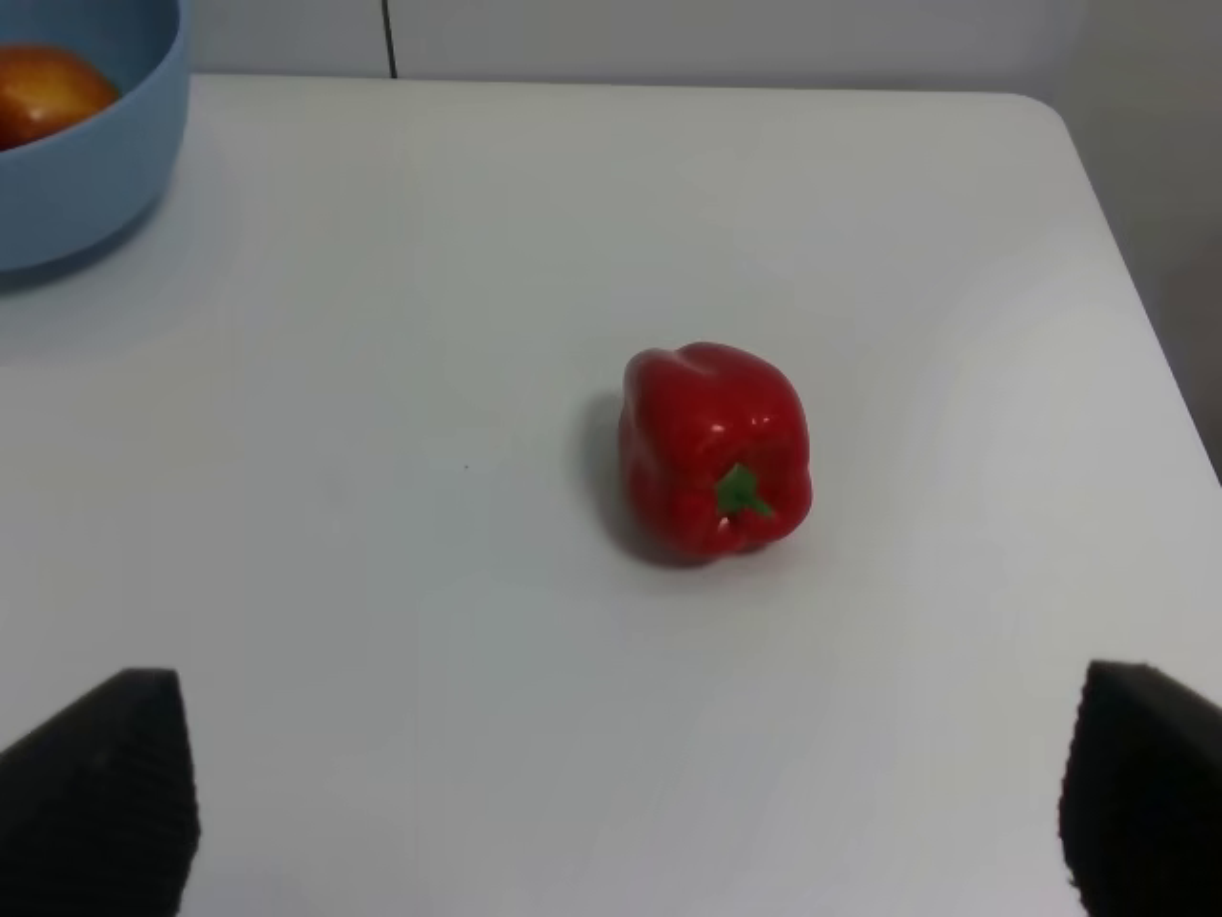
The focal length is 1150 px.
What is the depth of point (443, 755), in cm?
40.1
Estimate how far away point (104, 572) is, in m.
0.445
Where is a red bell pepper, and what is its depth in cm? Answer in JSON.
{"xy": [716, 453], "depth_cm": 42.0}
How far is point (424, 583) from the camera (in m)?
0.445
